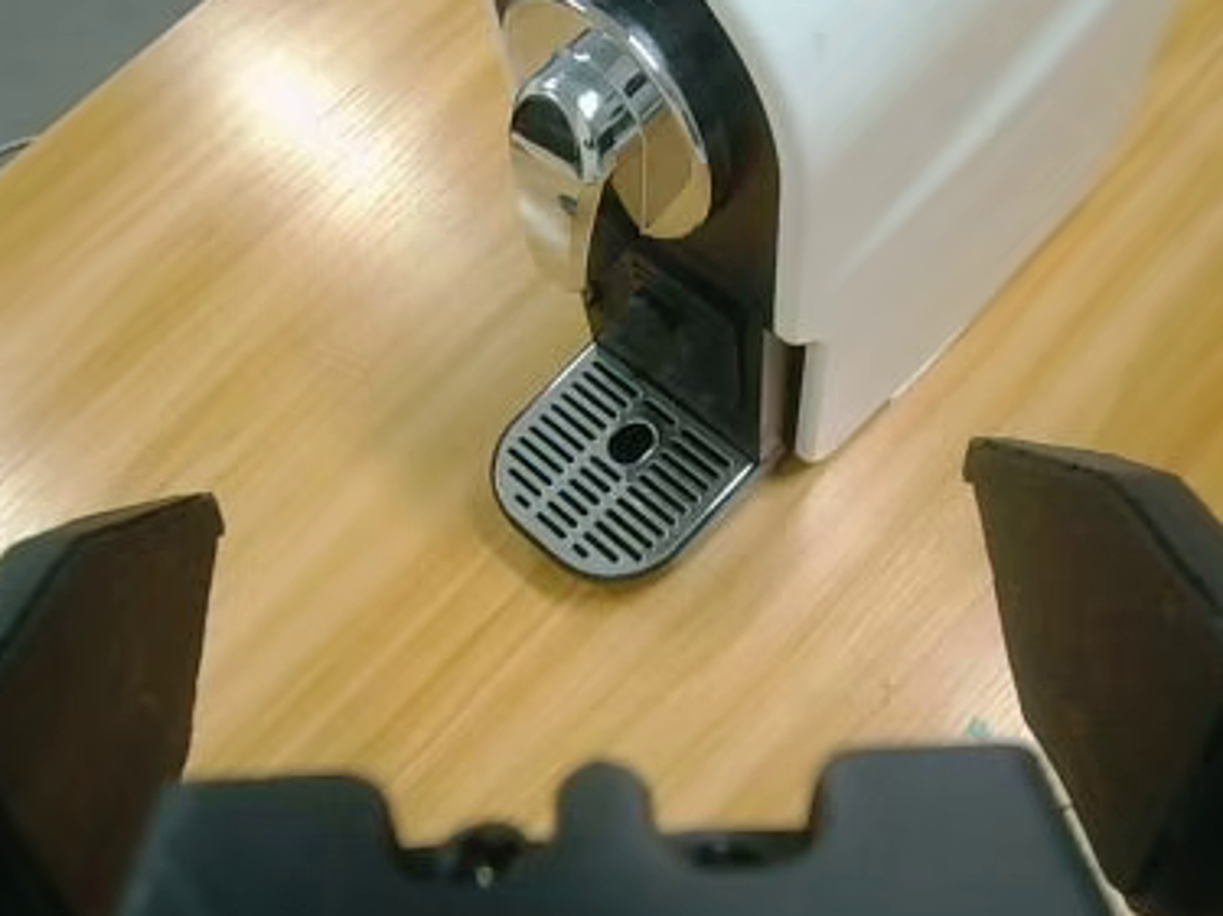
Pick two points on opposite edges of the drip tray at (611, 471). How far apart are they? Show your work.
Real span ≈ 8.1 cm
Opposite edges: (526, 410), (689, 536)
Span in pixels = √((689 - 526)² + (536 - 410)²) = 206 px
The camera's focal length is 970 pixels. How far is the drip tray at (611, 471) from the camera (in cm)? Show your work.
Depth = focal length × real span / span in pixels = 970 × 8.1 / 206 = 38.1 cm
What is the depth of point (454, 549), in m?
0.385
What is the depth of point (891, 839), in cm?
5.5
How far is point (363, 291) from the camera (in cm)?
43.5
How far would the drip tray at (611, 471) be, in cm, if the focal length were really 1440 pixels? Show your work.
Depth = focal length × real span / span in pixels = 1440 × 8.1 / 206 = 56.6 cm
